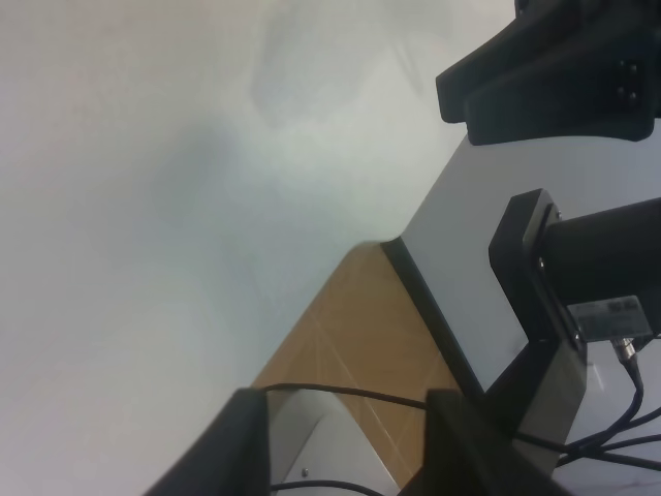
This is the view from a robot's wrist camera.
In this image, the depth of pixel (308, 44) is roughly 35 centimeters.
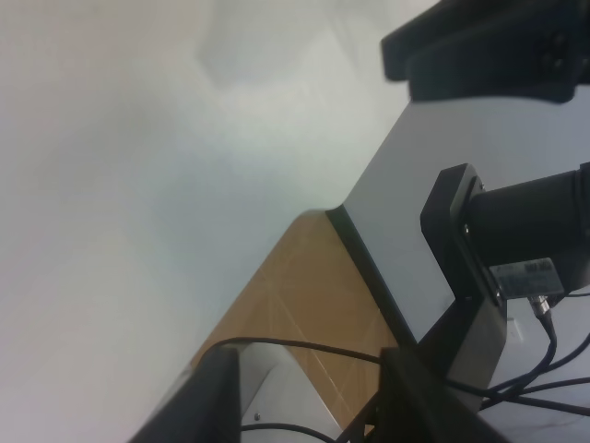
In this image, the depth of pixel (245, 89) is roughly 33 centimeters.
